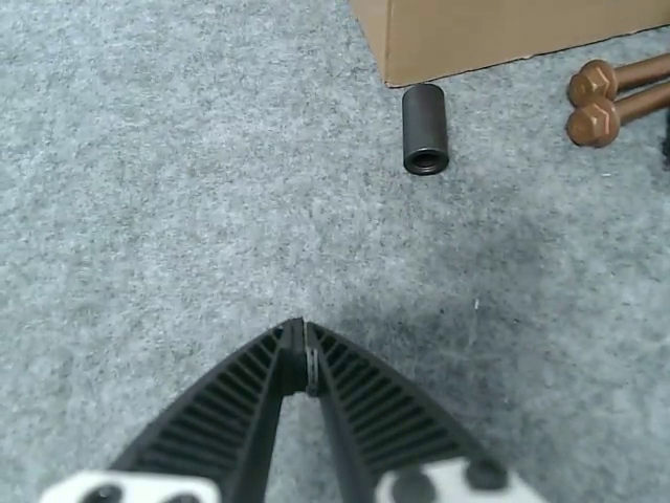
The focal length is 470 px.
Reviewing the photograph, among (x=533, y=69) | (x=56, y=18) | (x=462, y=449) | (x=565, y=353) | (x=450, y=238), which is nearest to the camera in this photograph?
(x=462, y=449)

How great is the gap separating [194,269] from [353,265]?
2.47 inches

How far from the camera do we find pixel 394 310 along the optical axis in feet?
0.570

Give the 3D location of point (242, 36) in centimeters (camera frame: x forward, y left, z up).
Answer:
(24.4, 4.7, 11.1)

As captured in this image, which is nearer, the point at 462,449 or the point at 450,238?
the point at 462,449

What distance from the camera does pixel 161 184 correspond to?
205 mm

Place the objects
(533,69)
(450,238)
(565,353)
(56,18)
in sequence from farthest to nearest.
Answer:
(56,18) > (533,69) > (450,238) > (565,353)

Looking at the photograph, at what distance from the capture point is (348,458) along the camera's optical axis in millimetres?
85

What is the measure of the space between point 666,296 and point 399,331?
0.315 feet

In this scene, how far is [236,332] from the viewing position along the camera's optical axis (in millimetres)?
174

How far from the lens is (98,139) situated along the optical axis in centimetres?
21.9

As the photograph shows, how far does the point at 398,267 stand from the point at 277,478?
0.084m

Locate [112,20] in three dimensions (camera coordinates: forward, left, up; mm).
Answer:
(256, 120, 125)

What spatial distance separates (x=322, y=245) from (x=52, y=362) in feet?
0.356

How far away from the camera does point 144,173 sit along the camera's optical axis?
20.9 centimetres

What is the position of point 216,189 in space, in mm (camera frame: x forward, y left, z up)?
(202, 50, 27)

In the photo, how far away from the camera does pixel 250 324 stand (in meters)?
0.175

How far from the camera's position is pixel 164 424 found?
0.288ft

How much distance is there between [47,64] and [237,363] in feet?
0.729

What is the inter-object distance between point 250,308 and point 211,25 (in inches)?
6.29

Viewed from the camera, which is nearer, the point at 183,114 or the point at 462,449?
the point at 462,449

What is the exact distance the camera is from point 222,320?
0.177m

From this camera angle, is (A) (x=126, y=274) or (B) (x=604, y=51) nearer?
(A) (x=126, y=274)
